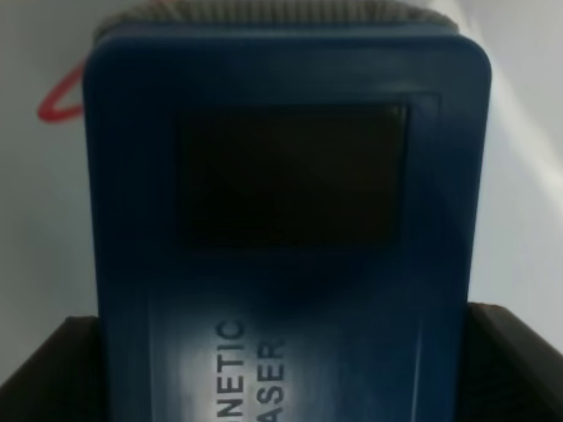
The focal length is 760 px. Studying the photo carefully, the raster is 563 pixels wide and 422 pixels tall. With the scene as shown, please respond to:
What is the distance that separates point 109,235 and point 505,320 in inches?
2.20

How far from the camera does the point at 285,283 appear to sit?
104 millimetres

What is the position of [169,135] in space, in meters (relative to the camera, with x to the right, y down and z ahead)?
(-0.014, -0.010, 0.096)

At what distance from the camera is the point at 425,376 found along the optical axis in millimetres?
111

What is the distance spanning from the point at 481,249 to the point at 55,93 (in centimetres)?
9.7

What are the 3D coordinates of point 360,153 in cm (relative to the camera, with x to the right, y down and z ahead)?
(1.0, -0.7, 9.9)

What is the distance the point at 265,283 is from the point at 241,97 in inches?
1.01

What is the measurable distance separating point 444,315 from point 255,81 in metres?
0.042

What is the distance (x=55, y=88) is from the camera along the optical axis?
154 mm

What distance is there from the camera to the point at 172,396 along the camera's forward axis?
0.108m

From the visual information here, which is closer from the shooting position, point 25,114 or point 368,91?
point 368,91

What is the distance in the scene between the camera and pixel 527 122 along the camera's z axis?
0.162 m

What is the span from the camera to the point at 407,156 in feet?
0.327

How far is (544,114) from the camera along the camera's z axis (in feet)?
0.531

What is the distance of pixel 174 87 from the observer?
3.72 inches

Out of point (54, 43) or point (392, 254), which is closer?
point (392, 254)

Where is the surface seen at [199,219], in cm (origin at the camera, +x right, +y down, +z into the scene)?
(-1.1, 0.1, 10.0)

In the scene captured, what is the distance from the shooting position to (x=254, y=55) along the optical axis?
0.310 feet

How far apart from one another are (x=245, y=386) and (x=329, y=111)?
41 millimetres

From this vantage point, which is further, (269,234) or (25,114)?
(25,114)

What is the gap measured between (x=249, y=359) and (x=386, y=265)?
2.3 centimetres
